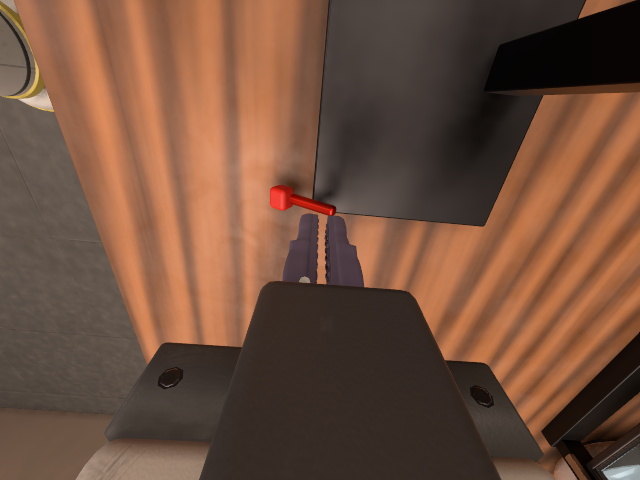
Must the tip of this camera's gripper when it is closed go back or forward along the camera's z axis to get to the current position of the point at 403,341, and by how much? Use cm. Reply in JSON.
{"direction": "back", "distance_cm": 12.9}

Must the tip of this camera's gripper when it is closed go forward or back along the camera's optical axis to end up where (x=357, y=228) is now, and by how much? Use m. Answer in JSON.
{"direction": "forward", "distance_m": 0.071}

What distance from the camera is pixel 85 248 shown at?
1.103m

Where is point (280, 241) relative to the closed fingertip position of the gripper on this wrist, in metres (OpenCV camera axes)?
(-0.040, 0.011, 0.079)

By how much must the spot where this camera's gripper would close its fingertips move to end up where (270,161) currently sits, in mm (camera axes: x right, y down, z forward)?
(-42, -56, 42)

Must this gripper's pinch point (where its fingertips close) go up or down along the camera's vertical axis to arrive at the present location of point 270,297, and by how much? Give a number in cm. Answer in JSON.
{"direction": "down", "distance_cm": 2.0}

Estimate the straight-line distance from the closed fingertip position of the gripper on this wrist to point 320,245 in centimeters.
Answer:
8.2

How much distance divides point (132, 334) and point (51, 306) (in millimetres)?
393

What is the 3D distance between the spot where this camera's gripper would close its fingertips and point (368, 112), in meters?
0.086

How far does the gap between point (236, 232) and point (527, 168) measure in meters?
0.260

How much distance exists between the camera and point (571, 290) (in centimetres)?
27.1

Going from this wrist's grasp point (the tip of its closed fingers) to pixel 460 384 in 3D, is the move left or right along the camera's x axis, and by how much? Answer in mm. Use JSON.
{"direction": "right", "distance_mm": 31}

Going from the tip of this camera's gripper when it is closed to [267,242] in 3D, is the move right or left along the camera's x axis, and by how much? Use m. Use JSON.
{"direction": "left", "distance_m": 0.053}

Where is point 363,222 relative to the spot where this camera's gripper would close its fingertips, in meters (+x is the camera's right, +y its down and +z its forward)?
(0.039, -0.007, 0.068)

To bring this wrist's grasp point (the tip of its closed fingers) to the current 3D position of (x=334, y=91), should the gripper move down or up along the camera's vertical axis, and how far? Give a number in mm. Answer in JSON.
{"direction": "up", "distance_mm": 91}

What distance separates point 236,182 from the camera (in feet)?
0.721

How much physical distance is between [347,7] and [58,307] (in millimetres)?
1807

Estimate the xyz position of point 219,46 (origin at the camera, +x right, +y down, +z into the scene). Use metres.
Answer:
(-0.069, -0.133, 0.174)

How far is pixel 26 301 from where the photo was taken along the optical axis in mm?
1257

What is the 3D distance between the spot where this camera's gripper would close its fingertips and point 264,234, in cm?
9.3
